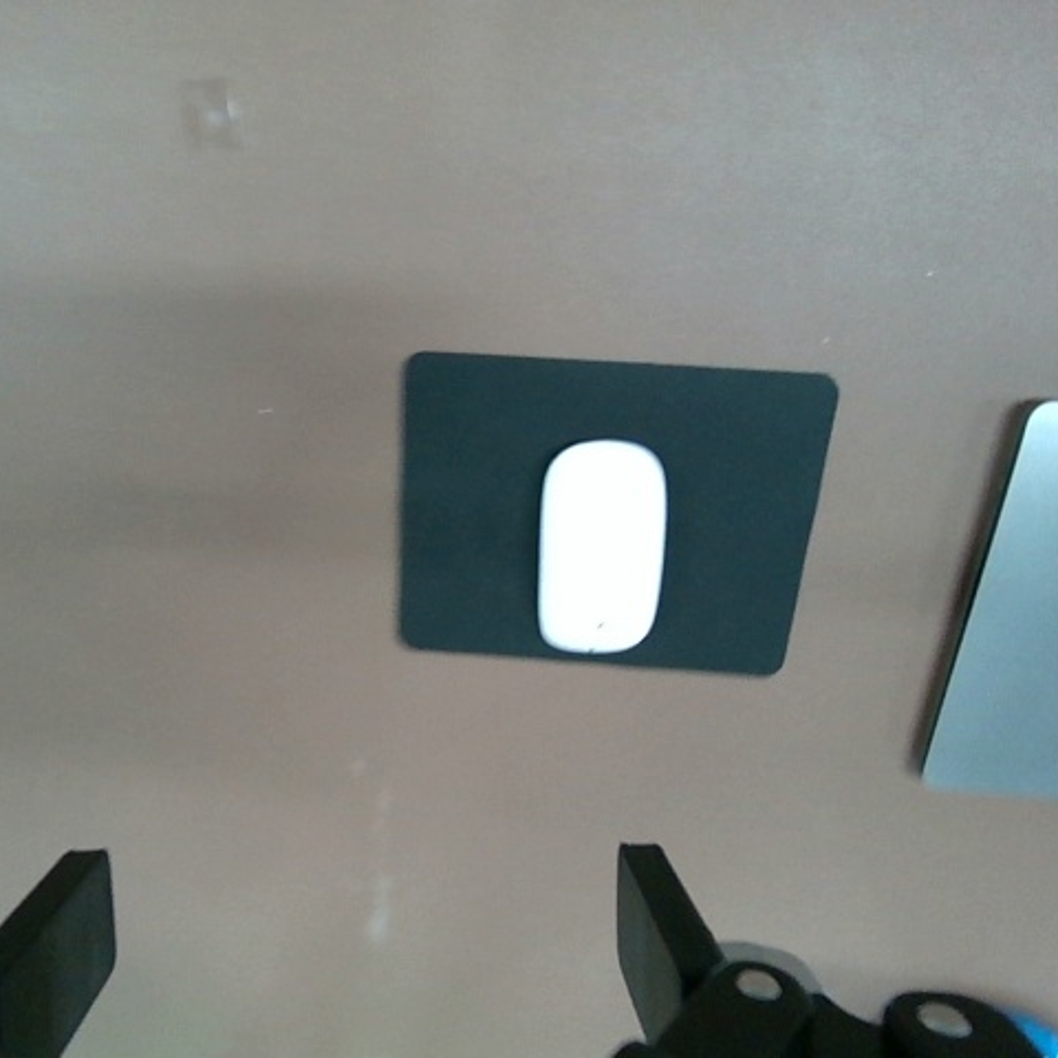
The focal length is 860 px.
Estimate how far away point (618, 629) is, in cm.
44.9
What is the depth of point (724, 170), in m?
0.369
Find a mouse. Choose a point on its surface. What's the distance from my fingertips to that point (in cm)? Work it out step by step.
Where the fingertips would meet: at (369, 861), depth ~ 16.4 cm
Mouse: at (605, 486), depth ~ 42.2 cm
Ahead = object depth - fingertip depth = 42.2 - 16.4 = 25.8 cm
Right of the fingertips ~ 10.0 cm
Down from the fingertips ~ -8.8 cm
Straight-line distance = sqrt(ahead**2 + right**2 + down**2) = sqrt(25.8**2 + 10.0**2 + (-8.8)**2) = 29.0 cm
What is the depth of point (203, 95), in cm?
37.8
